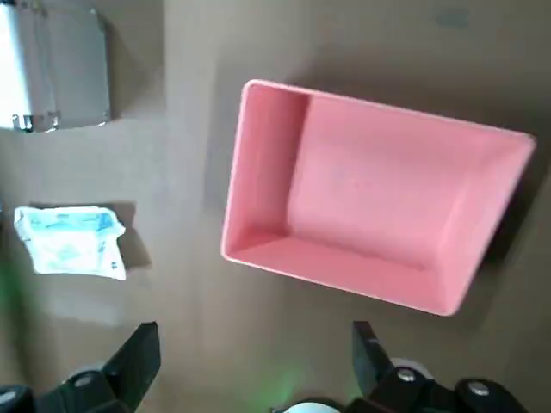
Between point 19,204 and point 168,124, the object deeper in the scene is point 19,204.
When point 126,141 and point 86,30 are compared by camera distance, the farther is point 126,141.
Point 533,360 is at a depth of 21 inches.
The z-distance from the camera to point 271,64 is 18 inches.
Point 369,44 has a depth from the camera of 17 inches.
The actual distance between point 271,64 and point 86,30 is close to 10 inches.
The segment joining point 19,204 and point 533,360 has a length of 38 inches.
